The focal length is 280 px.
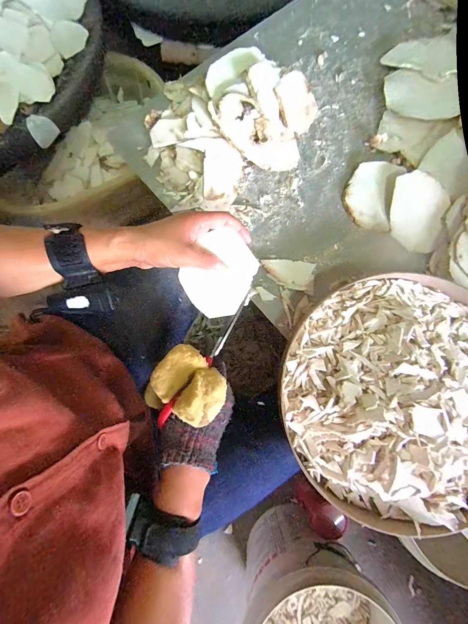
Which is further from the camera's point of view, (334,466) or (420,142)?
(420,142)

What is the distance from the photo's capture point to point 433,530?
12.80 inches

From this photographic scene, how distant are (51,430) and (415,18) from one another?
2.595ft

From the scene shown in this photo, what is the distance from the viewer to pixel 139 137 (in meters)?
0.43

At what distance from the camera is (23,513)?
0.567 feet

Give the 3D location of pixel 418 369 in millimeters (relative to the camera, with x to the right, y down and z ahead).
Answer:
(215, 67, 330)

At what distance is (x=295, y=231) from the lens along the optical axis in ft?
1.35

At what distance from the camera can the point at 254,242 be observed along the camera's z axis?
1.343 ft

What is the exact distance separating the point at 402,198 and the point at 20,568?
0.53 metres

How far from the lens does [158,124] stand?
1.305ft

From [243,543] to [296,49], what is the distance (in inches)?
43.69

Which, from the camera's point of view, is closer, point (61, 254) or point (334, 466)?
point (61, 254)

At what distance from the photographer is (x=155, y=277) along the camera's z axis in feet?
1.38

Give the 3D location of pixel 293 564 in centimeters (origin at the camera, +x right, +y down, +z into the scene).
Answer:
(11.4, 48.7, 54.2)

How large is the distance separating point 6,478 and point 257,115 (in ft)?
1.54

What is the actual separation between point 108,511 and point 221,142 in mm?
444

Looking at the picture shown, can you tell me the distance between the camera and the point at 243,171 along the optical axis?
0.42 meters

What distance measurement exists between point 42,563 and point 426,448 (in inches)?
14.45

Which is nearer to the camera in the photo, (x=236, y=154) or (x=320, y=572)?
(x=236, y=154)

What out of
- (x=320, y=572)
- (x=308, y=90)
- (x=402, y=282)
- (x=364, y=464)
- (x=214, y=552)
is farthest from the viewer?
(x=214, y=552)

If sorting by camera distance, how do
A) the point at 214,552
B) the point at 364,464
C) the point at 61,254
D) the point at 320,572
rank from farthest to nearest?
the point at 214,552 → the point at 320,572 → the point at 364,464 → the point at 61,254

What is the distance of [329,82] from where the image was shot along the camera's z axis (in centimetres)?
45.3

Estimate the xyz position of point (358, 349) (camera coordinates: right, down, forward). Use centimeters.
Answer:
(15.9, 4.8, 36.1)
